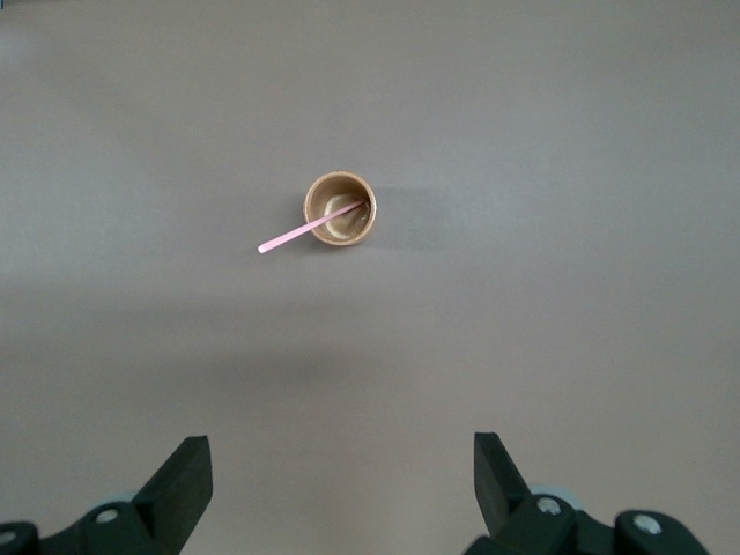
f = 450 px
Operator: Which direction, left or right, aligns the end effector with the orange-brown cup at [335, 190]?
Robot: Left.
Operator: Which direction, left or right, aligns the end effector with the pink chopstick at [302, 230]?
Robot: Left.
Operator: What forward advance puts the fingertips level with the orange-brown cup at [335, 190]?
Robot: 0.408 meters.
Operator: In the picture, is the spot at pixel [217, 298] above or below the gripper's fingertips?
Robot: Above.
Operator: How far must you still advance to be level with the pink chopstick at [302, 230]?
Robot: 0.323 meters.
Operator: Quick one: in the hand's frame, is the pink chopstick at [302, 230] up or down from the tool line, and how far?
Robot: 0.075 meters up.
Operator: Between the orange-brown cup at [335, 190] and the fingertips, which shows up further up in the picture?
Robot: The orange-brown cup at [335, 190].
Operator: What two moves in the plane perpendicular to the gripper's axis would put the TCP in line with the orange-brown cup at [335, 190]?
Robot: 0.031 meters left; 0.124 meters up.
